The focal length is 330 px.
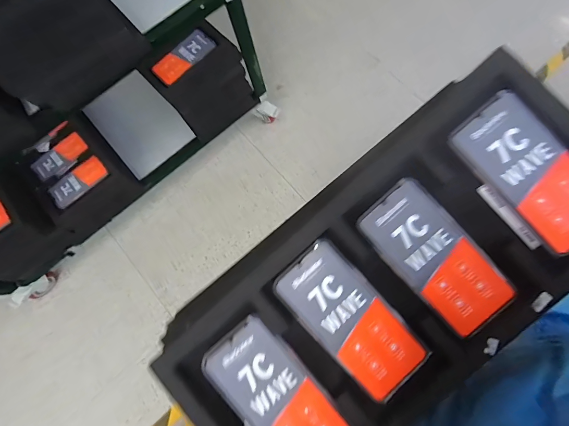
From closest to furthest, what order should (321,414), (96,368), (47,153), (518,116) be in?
(518,116)
(321,414)
(47,153)
(96,368)

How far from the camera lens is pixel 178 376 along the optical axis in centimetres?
34.5

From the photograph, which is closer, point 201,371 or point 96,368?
point 201,371

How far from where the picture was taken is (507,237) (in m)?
0.324

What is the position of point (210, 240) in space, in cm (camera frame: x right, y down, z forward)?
(-26.5, 9.6, 121.8)

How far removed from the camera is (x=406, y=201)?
1.094 ft

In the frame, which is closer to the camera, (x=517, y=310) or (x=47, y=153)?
(x=517, y=310)

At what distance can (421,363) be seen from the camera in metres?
0.340

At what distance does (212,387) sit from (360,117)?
1.255 m

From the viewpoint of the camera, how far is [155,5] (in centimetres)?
71.5

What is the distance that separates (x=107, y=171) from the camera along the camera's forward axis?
1.005 m

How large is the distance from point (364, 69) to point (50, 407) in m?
1.669

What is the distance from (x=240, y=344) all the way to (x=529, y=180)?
13.36 inches

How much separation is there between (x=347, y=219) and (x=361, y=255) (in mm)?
41

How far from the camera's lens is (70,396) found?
3.789ft

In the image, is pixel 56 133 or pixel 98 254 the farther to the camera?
pixel 98 254

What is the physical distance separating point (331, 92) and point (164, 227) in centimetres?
86.0

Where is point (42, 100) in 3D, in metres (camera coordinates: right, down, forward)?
(-0.444, -0.212, 0.625)

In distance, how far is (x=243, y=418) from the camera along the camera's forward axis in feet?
1.153

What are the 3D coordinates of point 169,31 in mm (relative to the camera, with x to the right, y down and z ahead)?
(-238, -380, 676)

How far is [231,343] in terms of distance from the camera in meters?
0.352

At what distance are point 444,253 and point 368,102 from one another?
1189 millimetres

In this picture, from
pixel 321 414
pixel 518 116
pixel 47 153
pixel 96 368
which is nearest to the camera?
pixel 518 116
